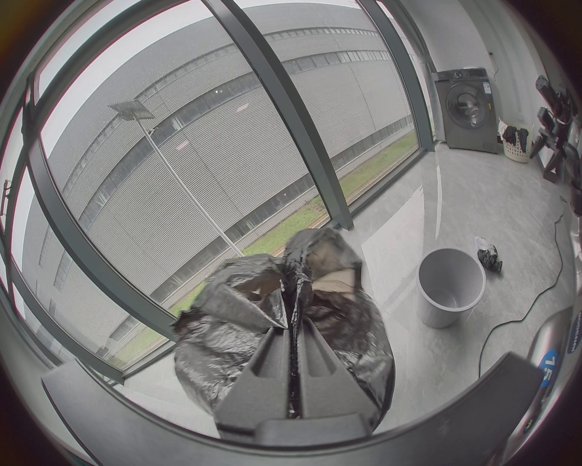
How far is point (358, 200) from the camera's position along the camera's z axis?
1.194 meters

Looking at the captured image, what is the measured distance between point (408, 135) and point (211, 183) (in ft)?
6.014

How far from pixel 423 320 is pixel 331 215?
86.6 centimetres

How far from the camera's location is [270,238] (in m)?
1.034

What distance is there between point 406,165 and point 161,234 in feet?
6.580

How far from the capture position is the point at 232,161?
2.519 feet

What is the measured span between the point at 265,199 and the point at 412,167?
144.1cm

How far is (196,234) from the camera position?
0.820m

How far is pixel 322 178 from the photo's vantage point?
91.0 cm

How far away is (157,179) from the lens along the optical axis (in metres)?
0.632

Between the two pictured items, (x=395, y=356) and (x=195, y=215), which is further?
(x=195, y=215)

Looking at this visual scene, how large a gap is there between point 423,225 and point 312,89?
1.051 metres

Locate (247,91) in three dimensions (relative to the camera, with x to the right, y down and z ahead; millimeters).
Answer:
(-237, -766, 644)

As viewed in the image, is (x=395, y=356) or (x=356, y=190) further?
(x=356, y=190)

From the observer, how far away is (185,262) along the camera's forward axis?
84.6cm

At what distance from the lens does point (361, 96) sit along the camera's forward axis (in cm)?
86.8

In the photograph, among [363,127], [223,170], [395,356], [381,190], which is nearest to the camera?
[395,356]

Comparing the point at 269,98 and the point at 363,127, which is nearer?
the point at 269,98

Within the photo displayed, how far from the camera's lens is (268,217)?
3.192 ft

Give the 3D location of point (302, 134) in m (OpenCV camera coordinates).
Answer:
(0.061, -0.535, 0.763)

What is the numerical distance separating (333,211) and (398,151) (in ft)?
3.201

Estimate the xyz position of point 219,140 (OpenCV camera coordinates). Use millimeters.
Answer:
(-374, -484, 696)

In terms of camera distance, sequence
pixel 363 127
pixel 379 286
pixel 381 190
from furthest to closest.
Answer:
pixel 381 190 → pixel 363 127 → pixel 379 286
